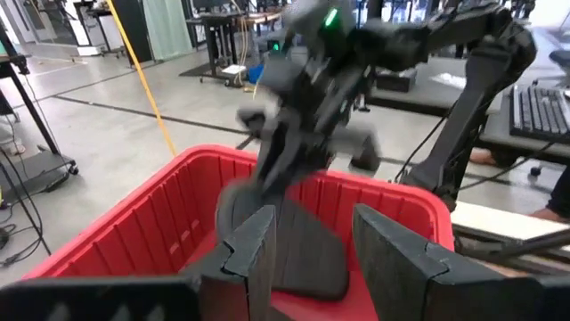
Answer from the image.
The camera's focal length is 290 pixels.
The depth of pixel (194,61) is 538.6cm.
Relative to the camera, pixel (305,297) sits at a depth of 49.3cm.
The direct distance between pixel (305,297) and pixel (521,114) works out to 91.4cm.
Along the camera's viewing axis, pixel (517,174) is 226.3cm out.
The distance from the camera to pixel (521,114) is 91.0cm.
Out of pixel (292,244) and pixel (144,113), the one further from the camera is pixel (144,113).
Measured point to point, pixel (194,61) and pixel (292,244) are 558.3cm apart.
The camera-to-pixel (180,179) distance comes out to 49.3cm.
